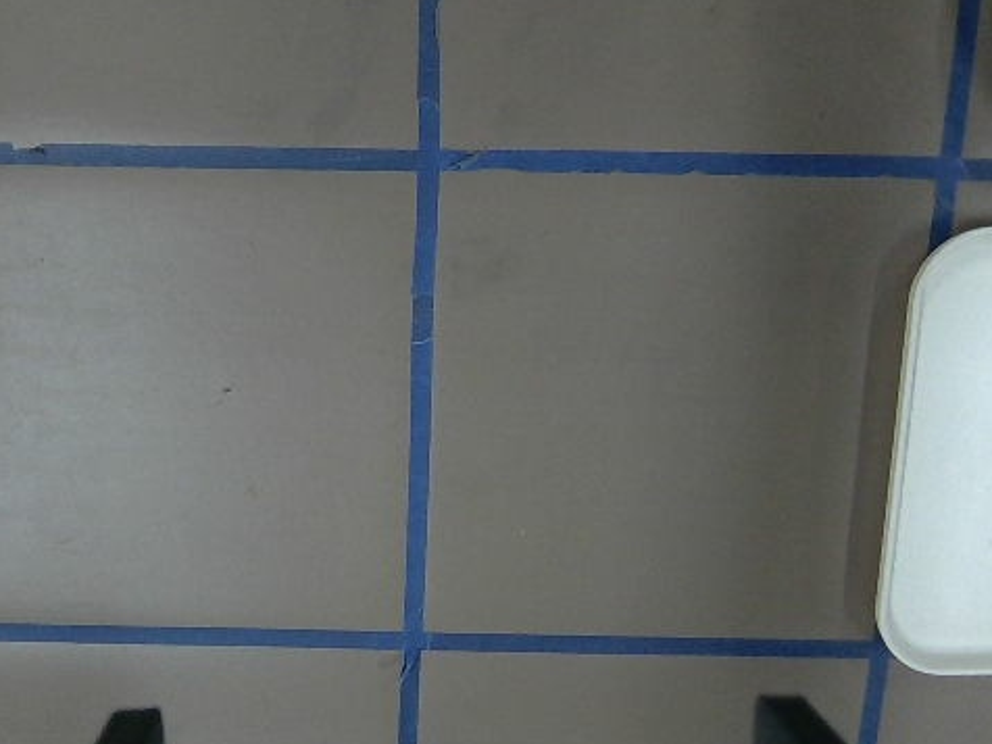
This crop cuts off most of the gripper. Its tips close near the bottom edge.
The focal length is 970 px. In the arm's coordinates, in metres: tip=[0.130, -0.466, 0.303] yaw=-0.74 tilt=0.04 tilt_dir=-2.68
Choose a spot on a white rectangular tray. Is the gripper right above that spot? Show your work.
White rectangular tray: pixel (970, 457)
Spot straight below the gripper: (416, 399)
Error right in the image ≈ 0.267 m
Error up in the image ≈ -0.035 m
Image right, in the arm's axes = (cos(yaw), sin(yaw)) = (cos(-0.74), sin(-0.74)) = (0.738, -0.674)
Image up, in the arm's axes = (-sin(yaw), cos(yaw)) = (0.674, 0.738)
Move = error right × image right + error up × image up = 0.267 × (0.738, -0.674) + (-0.035) × (0.674, 0.738) = (0.173, -0.206) m
Goal = tip + move = (0.130, -0.466) + (0.173, -0.206) = (0.303, -0.672) m
Distance to move = √(0.173² + (-0.206)²) = 0.269 m
Lined up (within 0.02 m)? 0.269 ≥ 0.02, so no
